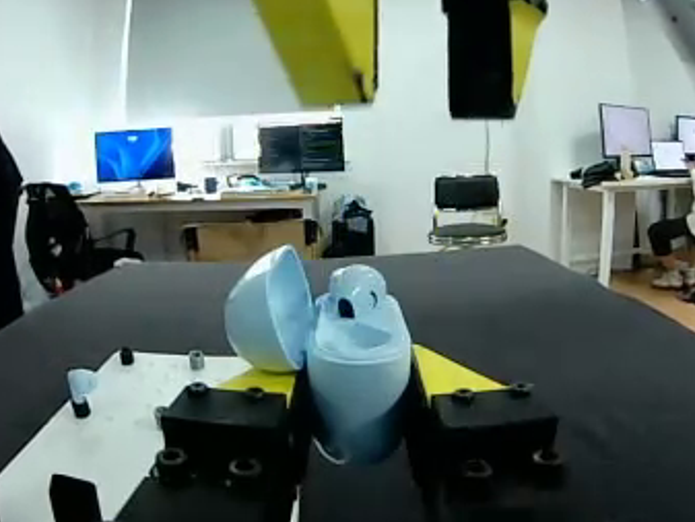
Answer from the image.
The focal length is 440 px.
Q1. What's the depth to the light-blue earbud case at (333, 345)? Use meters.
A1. 0.10

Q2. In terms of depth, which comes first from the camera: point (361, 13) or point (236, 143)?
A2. point (361, 13)

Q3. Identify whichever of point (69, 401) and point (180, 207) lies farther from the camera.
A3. point (180, 207)

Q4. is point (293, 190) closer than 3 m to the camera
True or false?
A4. True

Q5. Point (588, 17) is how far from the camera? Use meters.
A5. 2.38

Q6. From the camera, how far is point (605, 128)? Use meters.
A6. 2.27

